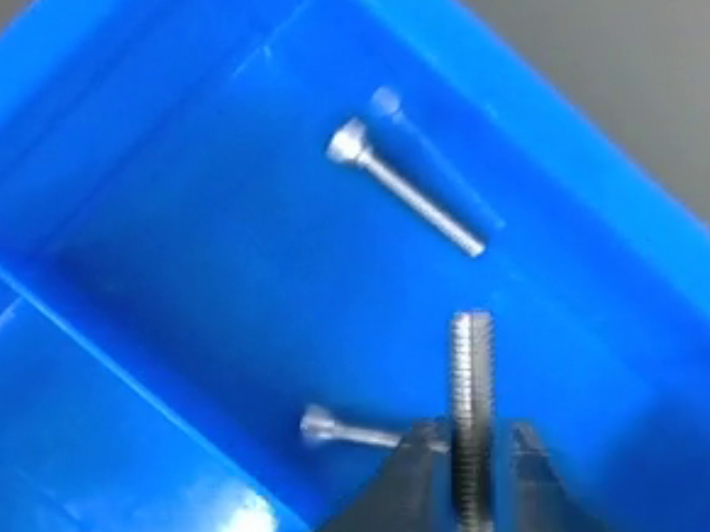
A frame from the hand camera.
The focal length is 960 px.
Question: Of the spot at pixel 247,8 and the spot at pixel 550,52, which one is farther from the camera?
Answer: spot at pixel 550,52

Question: How far does the spot at pixel 220,50 lie from the point of view of this shot in centimeters?
Answer: 23.7

Question: How far are the spot at pixel 201,357 and the spot at pixel 220,50 from each other in centimeters?
Answer: 7.6

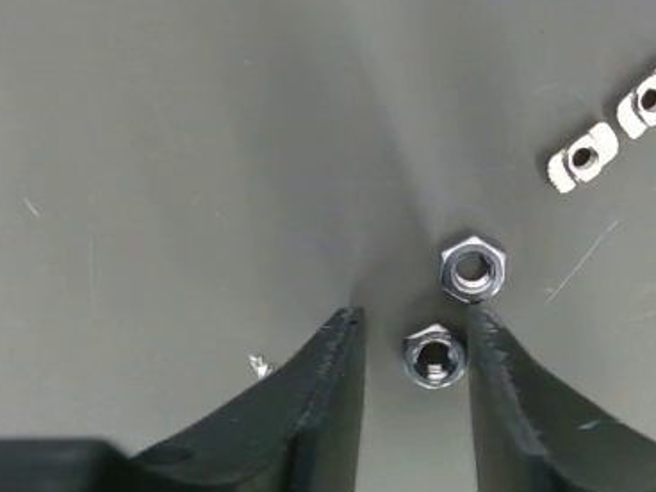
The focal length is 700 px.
Question: Of the spot at pixel 236,24 and the spot at pixel 93,327, which one is farther from the camera?
Answer: spot at pixel 93,327

Question: How far does the spot at pixel 492,0 lie from the point of view of this shot in centimeters?
Answer: 12.9

Question: How far are the spot at pixel 172,328 and the spot at pixel 205,457 from each other in centimeters?
Answer: 8.4

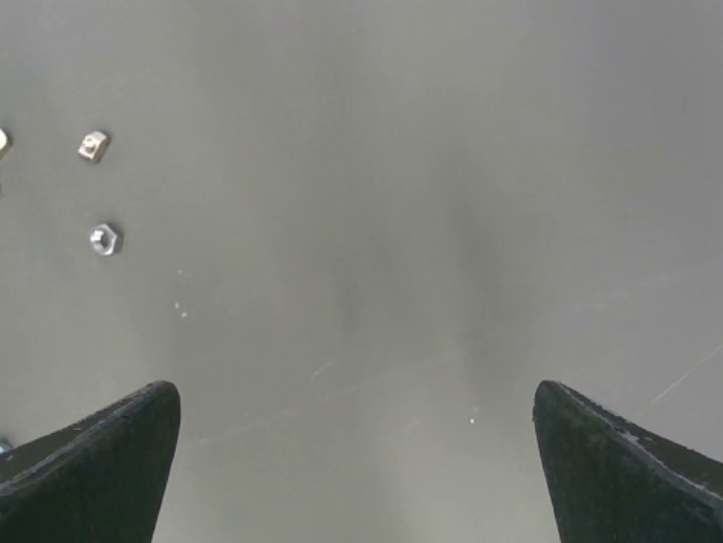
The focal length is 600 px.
Question: Of the spot at pixel 219,386 and the spot at pixel 662,390, which one is farther from the camera?
Answer: spot at pixel 219,386

Question: How far does the spot at pixel 439,20 lie from the point of view of this shot in centimeters?
Answer: 23.9

Question: How far are the spot at pixel 219,386 and the spot at pixel 439,20 from each other in centimeters?
Answer: 17.7

